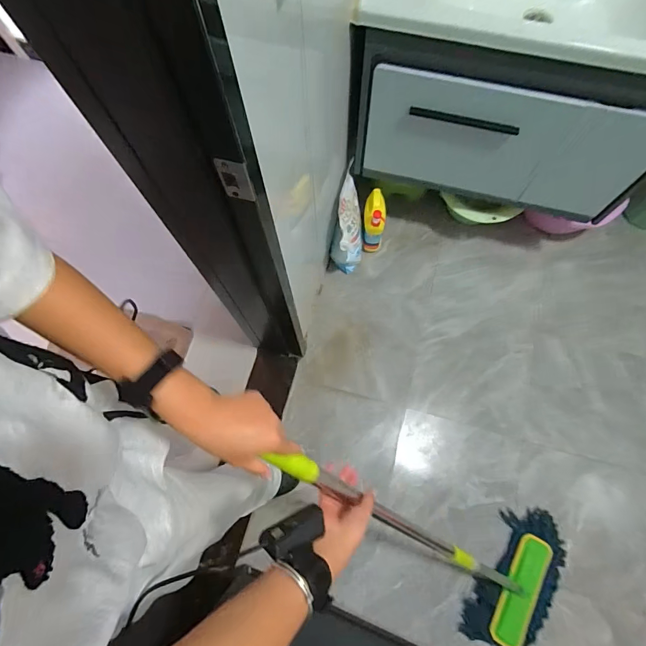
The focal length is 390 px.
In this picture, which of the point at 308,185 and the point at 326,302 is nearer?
the point at 308,185

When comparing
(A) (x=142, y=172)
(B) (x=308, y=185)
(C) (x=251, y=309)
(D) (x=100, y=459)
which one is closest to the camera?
(D) (x=100, y=459)

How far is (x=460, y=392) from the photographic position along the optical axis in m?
1.39

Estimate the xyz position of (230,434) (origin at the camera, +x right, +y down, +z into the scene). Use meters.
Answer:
(-0.092, 0.111, 0.386)

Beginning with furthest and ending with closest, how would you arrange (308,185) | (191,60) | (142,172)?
(308,185), (142,172), (191,60)

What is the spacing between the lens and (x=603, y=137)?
3.107 feet

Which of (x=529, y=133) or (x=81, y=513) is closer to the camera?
(x=81, y=513)

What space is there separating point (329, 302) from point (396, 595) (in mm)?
987

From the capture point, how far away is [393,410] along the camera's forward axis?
1.37 metres

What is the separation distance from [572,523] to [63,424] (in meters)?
1.54

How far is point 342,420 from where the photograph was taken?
1.36m

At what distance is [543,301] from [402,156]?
78.1cm

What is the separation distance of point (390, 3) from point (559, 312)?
1.17 metres

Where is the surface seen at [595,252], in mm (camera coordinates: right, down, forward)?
(1087, -284, 1547)

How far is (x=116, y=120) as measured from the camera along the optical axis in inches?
16.81

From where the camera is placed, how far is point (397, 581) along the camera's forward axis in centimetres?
122.4

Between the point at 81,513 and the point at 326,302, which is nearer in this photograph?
the point at 81,513

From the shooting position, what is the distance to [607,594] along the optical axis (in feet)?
3.96

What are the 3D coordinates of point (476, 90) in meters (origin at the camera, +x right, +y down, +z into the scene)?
(0.363, -0.549, 0.912)

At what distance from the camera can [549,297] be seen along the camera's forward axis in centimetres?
147.3

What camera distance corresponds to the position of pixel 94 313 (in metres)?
0.35

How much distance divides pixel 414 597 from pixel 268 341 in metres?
0.95

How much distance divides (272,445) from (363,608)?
1124 millimetres
